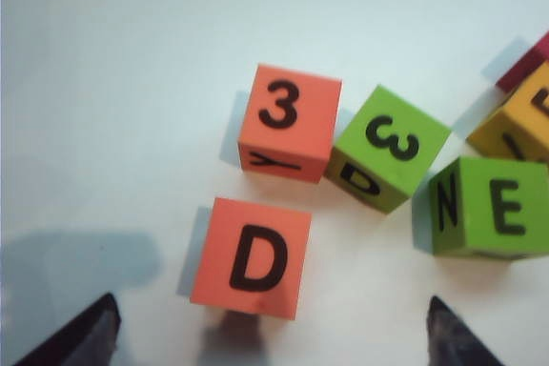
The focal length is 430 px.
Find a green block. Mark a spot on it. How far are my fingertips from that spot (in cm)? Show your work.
Where the fingertips would meet: pixel (270, 311), depth: about 9.5 cm
Green block: pixel (386, 149), depth: about 23.8 cm
Forward = object depth - fingertip depth = 23.8 - 9.5 = 14.3 cm
Right of the fingertips: about 5.0 cm
Down from the fingertips: about -3.2 cm
Distance = sqrt(forward^2 + right^2 + down^2) = sqrt(14.3^2 + 5.0^2 + (-3.2)^2) = 15.5 cm
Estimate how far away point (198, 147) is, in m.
0.281
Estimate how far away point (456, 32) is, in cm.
33.6
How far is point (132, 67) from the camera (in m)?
0.298
